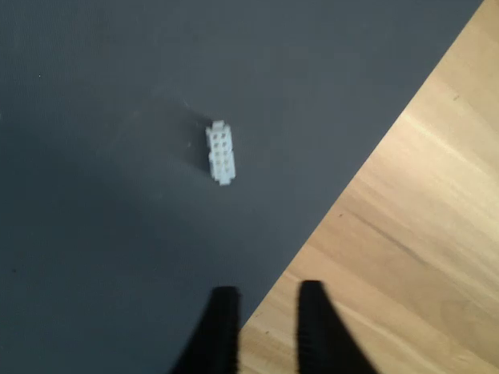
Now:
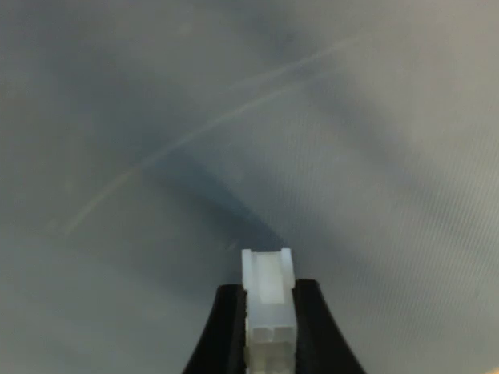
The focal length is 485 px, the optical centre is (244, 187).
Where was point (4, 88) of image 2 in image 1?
[76, 77]
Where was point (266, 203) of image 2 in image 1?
[203, 116]
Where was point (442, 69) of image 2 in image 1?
[260, 39]
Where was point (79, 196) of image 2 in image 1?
[112, 129]
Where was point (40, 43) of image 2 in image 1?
[93, 53]
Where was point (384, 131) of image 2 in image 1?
[246, 70]
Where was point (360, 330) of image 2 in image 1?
[264, 183]
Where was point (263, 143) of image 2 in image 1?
[195, 85]
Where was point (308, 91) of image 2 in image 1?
[210, 57]
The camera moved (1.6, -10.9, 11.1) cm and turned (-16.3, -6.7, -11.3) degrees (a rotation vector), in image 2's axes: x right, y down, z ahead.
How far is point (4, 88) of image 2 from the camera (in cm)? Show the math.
Match in image 1: (76, 77)
Lens distortion: small
Without the rotation = (76, 77) rotated by (16.3, 6.7, 11.3) degrees = (162, -105)
Parallax in y = -105 - 88 = -193 px
Pixels from centre = -105 - 187 = -292 px
Depth = (focal length · move down - pixels from centre · move ahead) / parallax = (485 · (-10.9) - (-292) · 11.1) / (-193) = (-5286.5 - (-3241.2)) / (-193) = -2045.3 / (-193) = 10.6 cm
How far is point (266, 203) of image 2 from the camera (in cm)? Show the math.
Match in image 1: (203, 116)
Lens distortion: small
Without the rotation = (203, 116) rotated by (16.3, 6.7, 11.3) degrees = (289, -36)
Parallax in y = -36 - 203 = -239 px
Pixels from centre = -36 - 187 = -223 px
Depth = (focal length · move down - pixels from centre · move ahead) / parallax = (485 · (-10.9) - (-223) · 11.1) / (-239) = (-5286.5 - (-2475.3)) / (-239) = -2811.2 / (-239) = 11.8 cm
